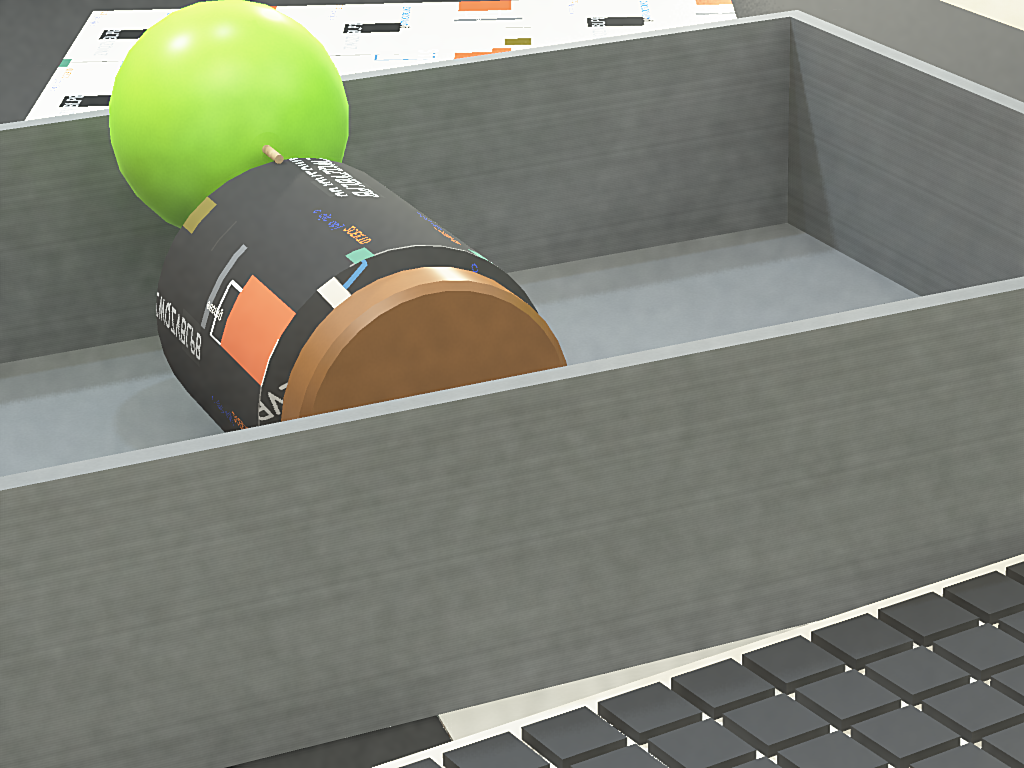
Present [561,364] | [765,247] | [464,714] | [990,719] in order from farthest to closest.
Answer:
1. [765,247]
2. [561,364]
3. [464,714]
4. [990,719]

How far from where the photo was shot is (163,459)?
1.735ft

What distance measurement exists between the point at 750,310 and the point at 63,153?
216 mm

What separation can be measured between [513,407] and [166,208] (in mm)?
190

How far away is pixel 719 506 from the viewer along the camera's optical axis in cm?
59.2

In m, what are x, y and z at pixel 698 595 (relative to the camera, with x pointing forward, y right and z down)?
(0.598, 0.043, 0.049)

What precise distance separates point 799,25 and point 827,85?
0.080 ft

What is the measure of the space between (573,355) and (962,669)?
9.30 inches

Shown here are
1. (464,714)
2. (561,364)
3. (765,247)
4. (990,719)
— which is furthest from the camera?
(765,247)

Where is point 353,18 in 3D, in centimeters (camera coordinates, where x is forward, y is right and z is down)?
(117.9, -7.2, -16.7)

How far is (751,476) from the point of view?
1.946 ft

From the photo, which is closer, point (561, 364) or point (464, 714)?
point (464, 714)

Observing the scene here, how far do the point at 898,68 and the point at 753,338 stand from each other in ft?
0.796

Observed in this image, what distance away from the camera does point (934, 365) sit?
1.984 feet

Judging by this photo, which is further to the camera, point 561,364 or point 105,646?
point 561,364

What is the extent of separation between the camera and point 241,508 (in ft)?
1.772

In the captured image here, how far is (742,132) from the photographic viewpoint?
0.862 metres

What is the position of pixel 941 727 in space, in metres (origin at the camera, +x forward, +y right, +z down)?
(0.534, 0.089, 0.071)

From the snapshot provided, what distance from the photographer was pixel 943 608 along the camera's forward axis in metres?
0.583

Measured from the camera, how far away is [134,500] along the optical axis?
1.736 feet

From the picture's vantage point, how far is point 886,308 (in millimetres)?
598

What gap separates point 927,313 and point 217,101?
8.26 inches

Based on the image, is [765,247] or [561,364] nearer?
[561,364]
